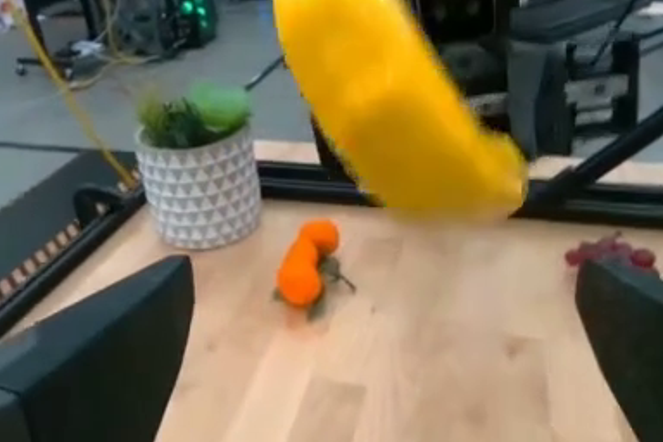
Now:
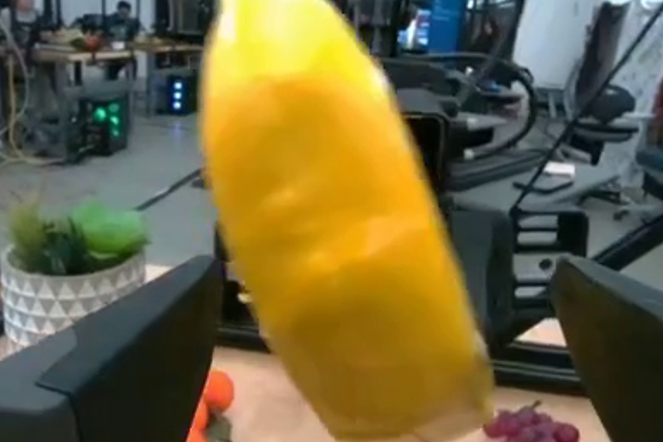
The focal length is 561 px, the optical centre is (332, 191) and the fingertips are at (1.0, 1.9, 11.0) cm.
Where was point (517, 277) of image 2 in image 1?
[575, 105]
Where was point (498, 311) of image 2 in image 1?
[553, 137]
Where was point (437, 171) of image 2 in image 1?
[493, 24]
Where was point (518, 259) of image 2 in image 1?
[572, 90]
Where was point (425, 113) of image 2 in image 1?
out of view
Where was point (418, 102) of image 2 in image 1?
out of view
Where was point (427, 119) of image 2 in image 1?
out of view
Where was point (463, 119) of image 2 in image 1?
out of view
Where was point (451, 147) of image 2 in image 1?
out of view
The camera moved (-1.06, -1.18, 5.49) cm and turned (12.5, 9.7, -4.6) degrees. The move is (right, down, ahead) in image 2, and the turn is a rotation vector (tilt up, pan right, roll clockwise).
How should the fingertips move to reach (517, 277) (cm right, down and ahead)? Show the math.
Match in image 1: (575, 105)
Lens distortion: small
Corrected for the turn = (575, 105) rotated by (-12.5, -9.7, 4.6) degrees = (469, 244)
Disparity in x = 469 - 517 = -48 px
Pixels from centre = 469 - 332 = 137 px
Depth = (focal length * move right - pixels from centre * move ahead) / disparity = (561 * (-1.06) - 137 * 5.49) / (-48) = (-594.66 - 752.13) / (-48) = -1346.79 / (-48) = 28.1 cm
Right of the camera = (x - centre x) * depth / focal length = (517 - 332) * 28.1 / 561 = 9.3 cm
Down from the camera = (y - centre y) * depth / focal length = (277 - 191) * 28.1 / 561 = 4.3 cm
From the fingertips = (right, down, depth) - fingertips = (9.3, 4.3, 28.1) - (1.0, 1.9, 11.0) = (8.3, 2.4, 17.1) cm
Between the fingers? no
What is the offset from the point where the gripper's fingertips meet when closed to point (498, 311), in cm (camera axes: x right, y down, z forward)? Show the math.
Match in image 1: (553, 137)
Lens distortion: small
Corrected for the turn = (553, 137) rotated by (-12.5, -9.7, 4.6) degrees = (449, 273)
Disparity in x = 449 - 498 = -49 px
Pixels from centre = 449 - 332 = 117 px
Depth = (focal length * move right - pixels from centre * move ahead) / disparity = (561 * (-1.06) - 117 * 5.49) / (-49) = (-594.66 - 642.33) / (-49) = -1236.99 / (-49) = 25.2 cm
Right of the camera = (x - centre x) * depth / focal length = (498 - 332) * 25.2 / 561 = 7.5 cm
Down from the camera = (y - centre y) * depth / focal length = (311 - 191) * 25.2 / 561 = 5.4 cm
From the fingertips = (right, down, depth) - fingertips = (7.5, 5.4, 25.2) - (1.0, 1.9, 11.0) = (6.5, 3.5, 14.2) cm
Between the fingers? no
